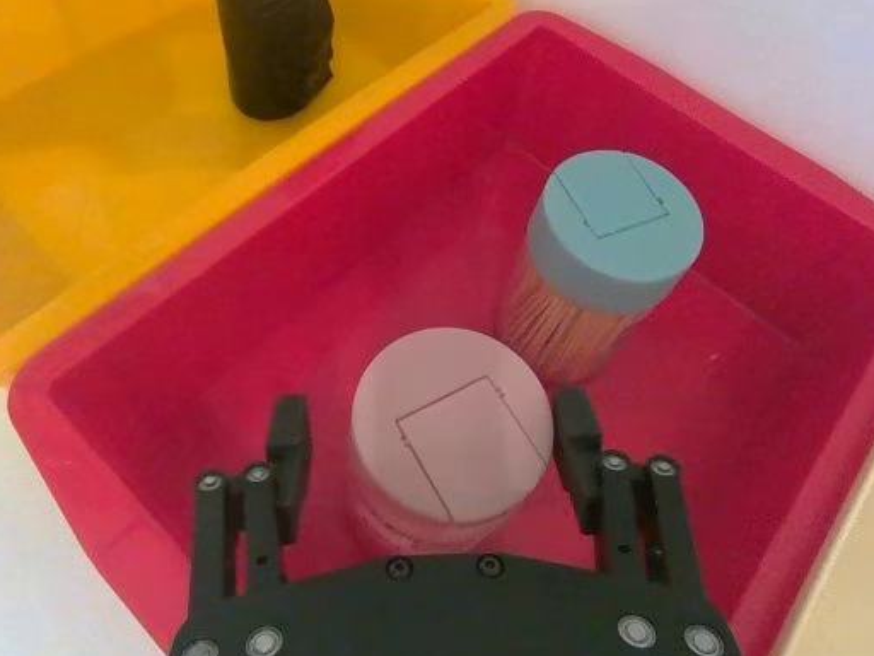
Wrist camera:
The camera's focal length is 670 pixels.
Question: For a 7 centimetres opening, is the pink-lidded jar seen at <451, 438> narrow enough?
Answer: Yes

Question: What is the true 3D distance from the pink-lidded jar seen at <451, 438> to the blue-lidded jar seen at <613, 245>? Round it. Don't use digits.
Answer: Eight centimetres

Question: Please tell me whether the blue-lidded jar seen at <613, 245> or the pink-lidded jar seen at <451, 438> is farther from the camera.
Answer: The blue-lidded jar

